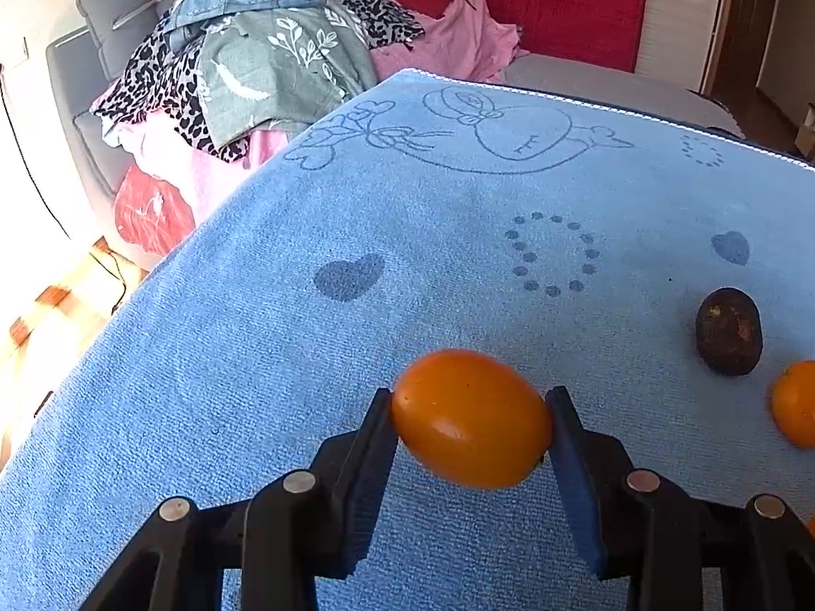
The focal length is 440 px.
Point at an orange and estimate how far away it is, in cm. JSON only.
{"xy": [477, 425], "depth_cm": 10.3}
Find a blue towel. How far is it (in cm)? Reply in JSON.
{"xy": [559, 238], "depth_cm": 24.2}
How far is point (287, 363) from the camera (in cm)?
16.8
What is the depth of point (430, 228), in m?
0.239
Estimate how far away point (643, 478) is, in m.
0.079
